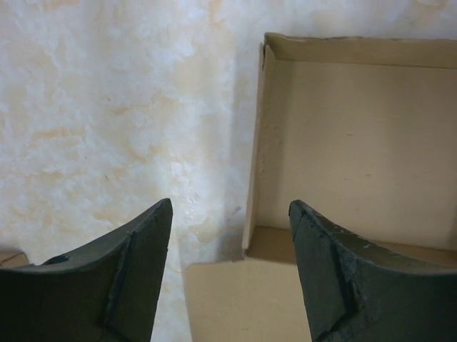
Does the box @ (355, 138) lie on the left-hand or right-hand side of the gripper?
right
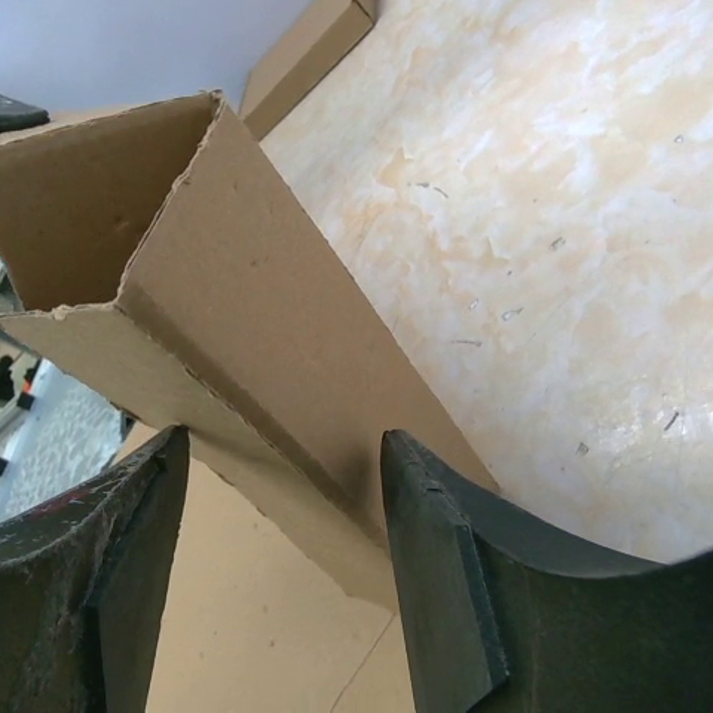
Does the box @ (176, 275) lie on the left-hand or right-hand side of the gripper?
left
